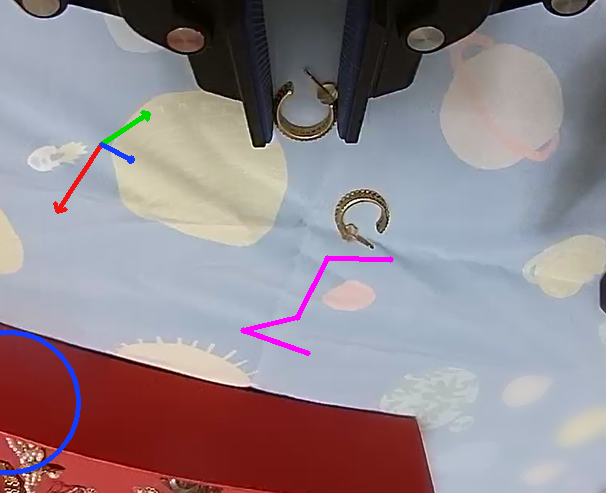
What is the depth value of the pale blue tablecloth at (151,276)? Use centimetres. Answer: 16.3
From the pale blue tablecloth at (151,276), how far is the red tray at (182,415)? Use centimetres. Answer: 6.0
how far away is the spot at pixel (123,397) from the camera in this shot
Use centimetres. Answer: 17.4
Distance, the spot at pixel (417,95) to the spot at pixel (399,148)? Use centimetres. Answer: 1.8
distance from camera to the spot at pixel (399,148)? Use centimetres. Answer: 13.9
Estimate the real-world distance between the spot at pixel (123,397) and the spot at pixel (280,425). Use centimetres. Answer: 6.7
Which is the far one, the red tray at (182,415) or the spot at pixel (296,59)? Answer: red tray at (182,415)
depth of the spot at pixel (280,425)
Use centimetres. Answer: 19.4
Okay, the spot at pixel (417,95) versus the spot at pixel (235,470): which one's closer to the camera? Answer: spot at pixel (417,95)
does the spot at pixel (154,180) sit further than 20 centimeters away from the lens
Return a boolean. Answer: False
